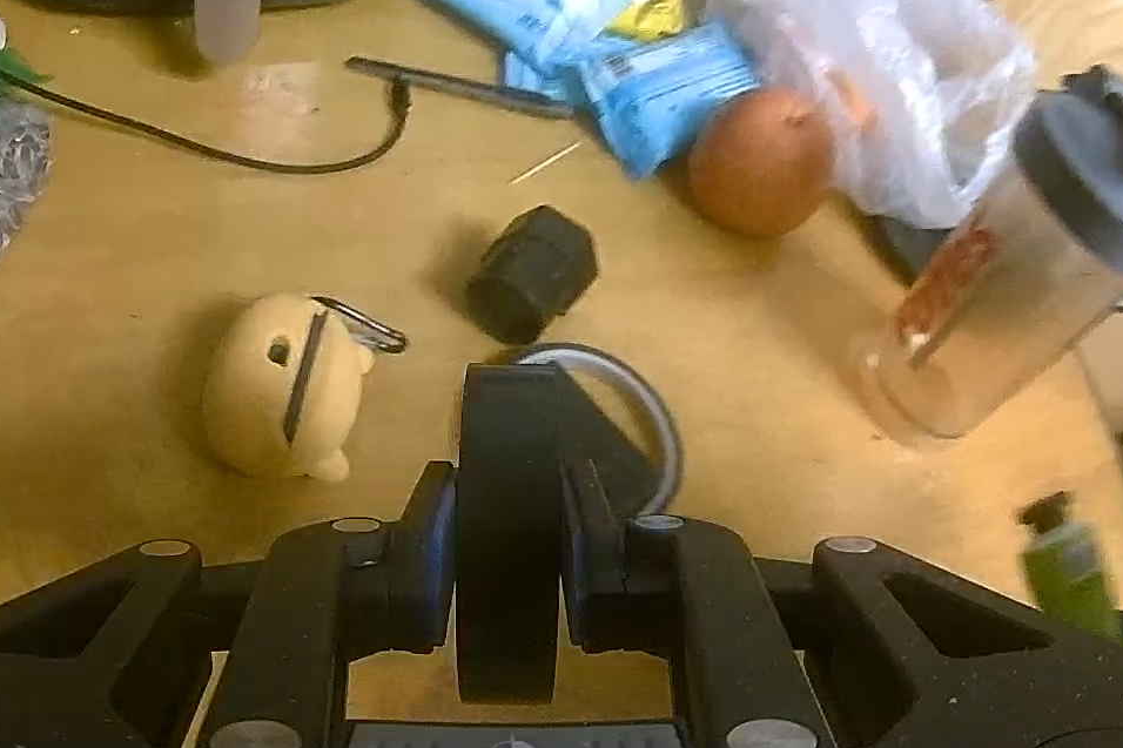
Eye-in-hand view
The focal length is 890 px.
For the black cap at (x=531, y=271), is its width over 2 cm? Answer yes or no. Yes.
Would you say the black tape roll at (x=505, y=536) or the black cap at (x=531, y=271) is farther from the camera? black cap
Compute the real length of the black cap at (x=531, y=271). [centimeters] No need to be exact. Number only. 5
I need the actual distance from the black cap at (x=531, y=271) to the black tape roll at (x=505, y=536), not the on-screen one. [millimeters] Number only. 165
